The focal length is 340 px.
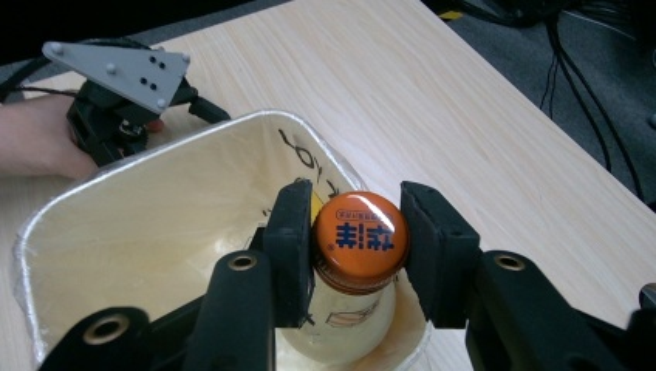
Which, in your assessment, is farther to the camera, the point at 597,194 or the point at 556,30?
the point at 556,30

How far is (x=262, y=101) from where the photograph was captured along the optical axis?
0.392 metres

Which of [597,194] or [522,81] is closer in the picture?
[597,194]

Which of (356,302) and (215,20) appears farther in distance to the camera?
(215,20)

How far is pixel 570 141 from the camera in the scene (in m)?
0.399

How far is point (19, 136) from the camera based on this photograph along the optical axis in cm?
24.8

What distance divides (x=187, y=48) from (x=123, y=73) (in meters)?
0.225

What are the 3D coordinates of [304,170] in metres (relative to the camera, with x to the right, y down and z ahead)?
(-0.016, -0.010, 0.231)

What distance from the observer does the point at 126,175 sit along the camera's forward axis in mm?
182

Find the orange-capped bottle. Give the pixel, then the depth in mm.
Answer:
[359,255], 86 mm

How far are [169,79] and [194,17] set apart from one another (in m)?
1.213

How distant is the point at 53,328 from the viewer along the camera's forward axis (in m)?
0.145

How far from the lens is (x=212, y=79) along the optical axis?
40.1 cm

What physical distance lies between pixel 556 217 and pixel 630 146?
4.090ft

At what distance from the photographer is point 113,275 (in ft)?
0.648

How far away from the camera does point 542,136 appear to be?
1.309 feet

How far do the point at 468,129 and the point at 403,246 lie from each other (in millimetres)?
349

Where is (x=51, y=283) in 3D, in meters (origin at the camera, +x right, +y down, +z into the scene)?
(-0.130, 0.046, 0.157)
